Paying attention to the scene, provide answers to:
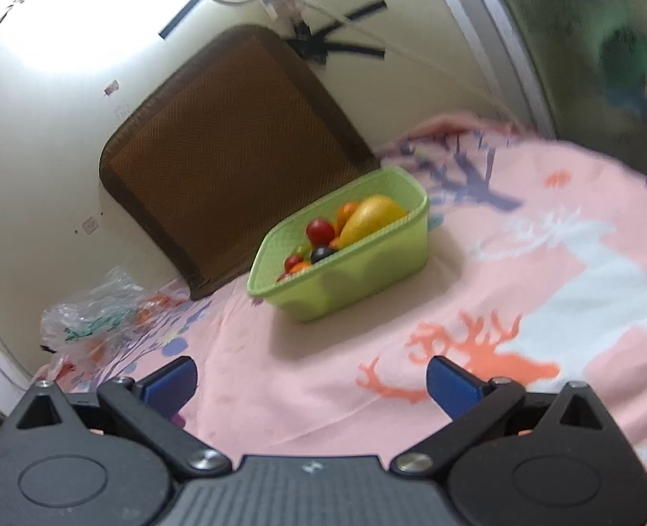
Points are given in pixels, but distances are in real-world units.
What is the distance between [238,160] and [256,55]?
0.555 feet

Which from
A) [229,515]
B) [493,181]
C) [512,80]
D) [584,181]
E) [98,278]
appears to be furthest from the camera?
[98,278]

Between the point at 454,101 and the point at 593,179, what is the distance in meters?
0.338

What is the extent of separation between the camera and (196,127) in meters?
0.496

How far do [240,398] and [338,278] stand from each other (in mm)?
125

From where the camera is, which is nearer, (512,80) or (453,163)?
(453,163)

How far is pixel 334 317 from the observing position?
0.295 metres

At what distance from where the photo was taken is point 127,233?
1.891 ft

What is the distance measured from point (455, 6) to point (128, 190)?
634 mm

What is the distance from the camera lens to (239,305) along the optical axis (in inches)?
16.38

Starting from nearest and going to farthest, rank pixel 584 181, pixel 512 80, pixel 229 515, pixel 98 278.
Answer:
pixel 229 515
pixel 584 181
pixel 512 80
pixel 98 278

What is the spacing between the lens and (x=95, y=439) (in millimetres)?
53

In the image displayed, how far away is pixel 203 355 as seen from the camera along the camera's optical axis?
36.2cm

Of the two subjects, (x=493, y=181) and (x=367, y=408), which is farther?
(x=493, y=181)

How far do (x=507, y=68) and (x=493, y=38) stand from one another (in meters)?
0.055

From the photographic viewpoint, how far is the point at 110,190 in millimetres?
530

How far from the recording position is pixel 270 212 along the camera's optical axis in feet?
1.839

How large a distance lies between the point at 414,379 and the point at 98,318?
559 mm

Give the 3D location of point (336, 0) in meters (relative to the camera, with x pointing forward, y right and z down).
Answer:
(0.444, 0.025, -0.415)

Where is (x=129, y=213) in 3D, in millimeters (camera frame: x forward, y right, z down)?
(554, -342, -91)

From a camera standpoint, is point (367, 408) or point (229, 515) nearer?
point (229, 515)

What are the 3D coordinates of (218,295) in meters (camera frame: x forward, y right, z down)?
(0.500, -0.154, 0.046)

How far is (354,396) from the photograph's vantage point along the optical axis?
20.7 centimetres
